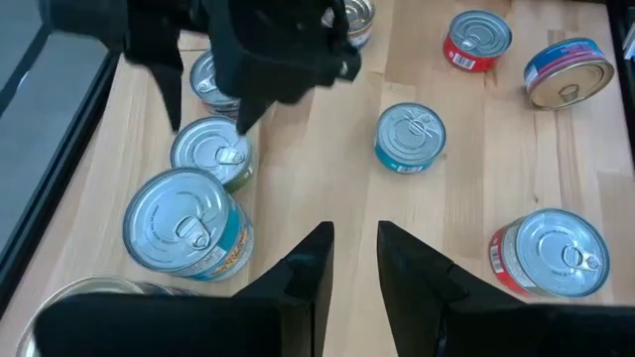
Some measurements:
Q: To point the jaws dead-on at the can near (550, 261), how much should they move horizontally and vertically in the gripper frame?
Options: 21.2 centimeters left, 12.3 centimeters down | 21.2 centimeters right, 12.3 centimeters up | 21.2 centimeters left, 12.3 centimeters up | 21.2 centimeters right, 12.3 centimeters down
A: 21.2 centimeters right, 12.3 centimeters down
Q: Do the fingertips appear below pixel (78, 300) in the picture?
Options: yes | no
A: no
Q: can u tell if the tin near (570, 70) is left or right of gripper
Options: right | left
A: right
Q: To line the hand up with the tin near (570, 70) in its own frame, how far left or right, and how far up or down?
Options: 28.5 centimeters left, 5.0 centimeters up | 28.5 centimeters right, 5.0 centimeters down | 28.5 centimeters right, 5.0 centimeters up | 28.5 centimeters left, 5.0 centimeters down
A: 28.5 centimeters right, 5.0 centimeters up
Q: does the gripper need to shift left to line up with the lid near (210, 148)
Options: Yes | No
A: Yes
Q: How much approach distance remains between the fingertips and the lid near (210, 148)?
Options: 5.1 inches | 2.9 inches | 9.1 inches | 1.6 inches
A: 9.1 inches
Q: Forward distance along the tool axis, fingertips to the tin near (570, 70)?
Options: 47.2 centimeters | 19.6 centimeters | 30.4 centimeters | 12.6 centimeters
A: 30.4 centimeters
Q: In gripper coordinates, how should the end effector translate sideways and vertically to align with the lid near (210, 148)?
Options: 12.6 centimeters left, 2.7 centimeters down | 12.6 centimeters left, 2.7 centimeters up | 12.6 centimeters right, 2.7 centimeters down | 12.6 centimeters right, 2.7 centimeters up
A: 12.6 centimeters left, 2.7 centimeters down
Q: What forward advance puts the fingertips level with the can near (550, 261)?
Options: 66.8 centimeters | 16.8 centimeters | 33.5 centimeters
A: 16.8 centimeters
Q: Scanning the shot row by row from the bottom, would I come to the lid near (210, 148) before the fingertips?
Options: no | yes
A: no
